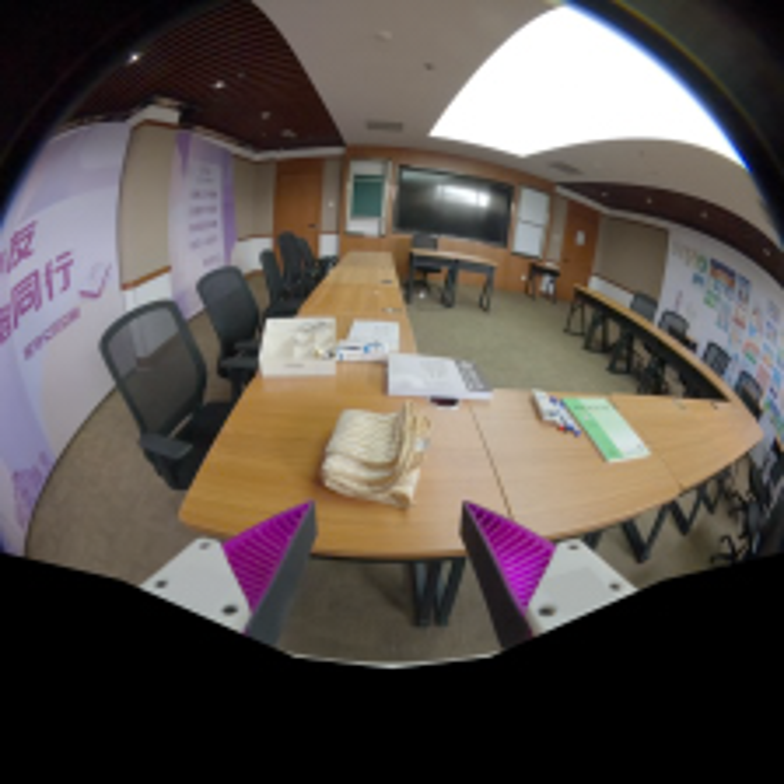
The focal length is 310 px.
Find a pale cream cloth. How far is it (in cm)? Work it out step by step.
Position in the image: (372, 456)
Endpoints: (332, 439), (421, 458)
Size in pixels = √((421 − 332)² + (458 − 439)²) = 91 px
Actual size ≈ 16.0 cm
Distance from the camera = focal length × actual size ÷ size in pixels = 310 × 16.0 ÷ 91 = 54.5 cm
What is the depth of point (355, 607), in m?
0.915
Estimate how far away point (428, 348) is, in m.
2.968
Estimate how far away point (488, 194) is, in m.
4.796
